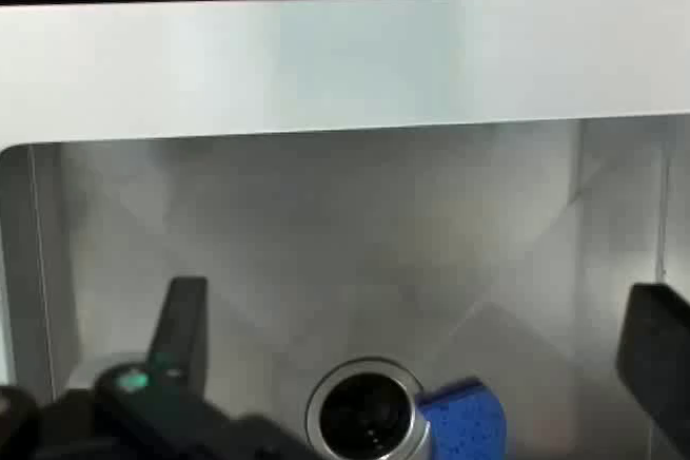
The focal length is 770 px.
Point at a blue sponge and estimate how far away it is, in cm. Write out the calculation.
Location: (461, 408)
Edges: (432, 437), (506, 424)
Size in pixels = sqrt((506 - 432)^2 + (437 - 424)^2) = 75 px
True size: about 6.9 cm
Depth = focal length * true size / size in pixels = 770 * 6.9 / 75 = 70.8 cm
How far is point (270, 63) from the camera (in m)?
0.48
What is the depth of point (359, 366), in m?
0.71
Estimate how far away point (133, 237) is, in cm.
66.1
